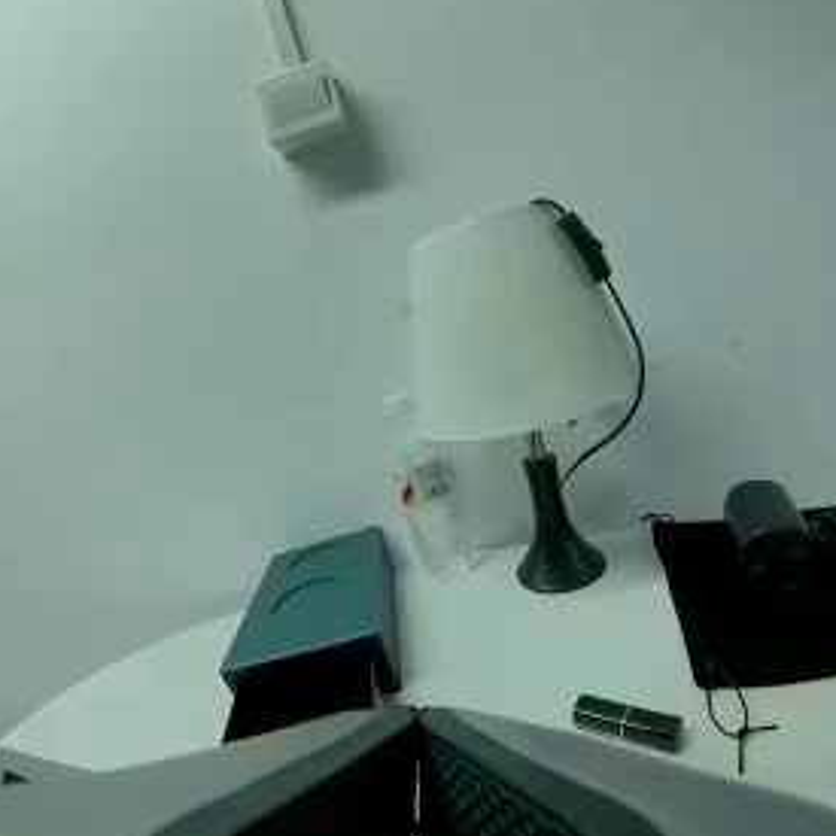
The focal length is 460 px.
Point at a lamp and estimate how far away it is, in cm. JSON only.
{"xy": [515, 326], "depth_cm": 33.1}
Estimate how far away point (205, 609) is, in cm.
64.5
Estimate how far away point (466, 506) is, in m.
0.576
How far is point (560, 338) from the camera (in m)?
0.330
